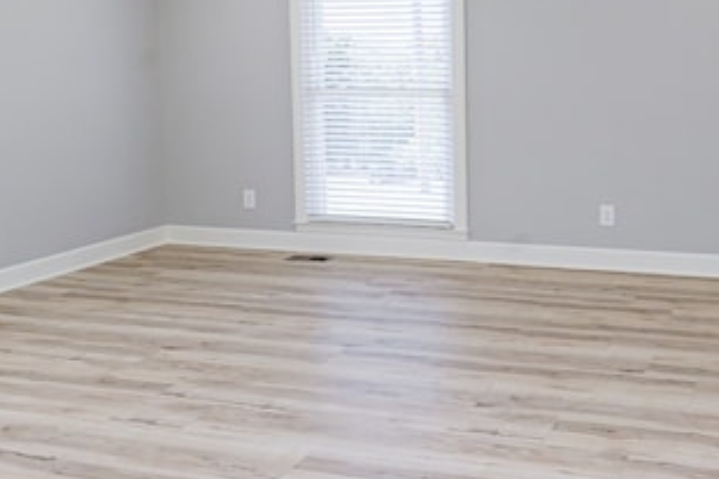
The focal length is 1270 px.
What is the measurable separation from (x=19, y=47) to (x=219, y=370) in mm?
2820

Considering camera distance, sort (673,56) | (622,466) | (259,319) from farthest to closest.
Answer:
(673,56) → (259,319) → (622,466)

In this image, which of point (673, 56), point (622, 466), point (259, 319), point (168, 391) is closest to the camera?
point (622, 466)

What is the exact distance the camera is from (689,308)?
662cm

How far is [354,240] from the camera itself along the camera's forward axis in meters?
8.39

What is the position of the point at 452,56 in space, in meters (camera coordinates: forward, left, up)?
(7.98, -0.56, 1.12)

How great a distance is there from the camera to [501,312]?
6513mm

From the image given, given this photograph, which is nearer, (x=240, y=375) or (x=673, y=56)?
(x=240, y=375)

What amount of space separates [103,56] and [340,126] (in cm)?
159

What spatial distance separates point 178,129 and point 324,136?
1082 mm

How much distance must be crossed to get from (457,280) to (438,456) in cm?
336

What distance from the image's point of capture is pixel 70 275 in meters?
7.56

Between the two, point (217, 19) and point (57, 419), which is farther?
point (217, 19)

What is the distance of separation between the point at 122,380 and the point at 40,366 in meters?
0.47

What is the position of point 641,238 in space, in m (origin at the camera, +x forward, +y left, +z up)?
(7.74, -1.66, 0.00)

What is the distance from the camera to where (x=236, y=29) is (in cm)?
851

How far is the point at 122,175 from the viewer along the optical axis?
829 centimetres

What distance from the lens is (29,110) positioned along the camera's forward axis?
23.7 feet

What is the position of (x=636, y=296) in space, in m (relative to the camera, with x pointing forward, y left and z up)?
(6.94, -1.47, -0.31)

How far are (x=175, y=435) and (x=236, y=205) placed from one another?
4.44 metres

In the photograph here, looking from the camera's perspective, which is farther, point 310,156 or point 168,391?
point 310,156

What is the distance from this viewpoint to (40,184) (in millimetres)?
7391

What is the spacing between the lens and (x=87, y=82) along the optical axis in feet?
25.7
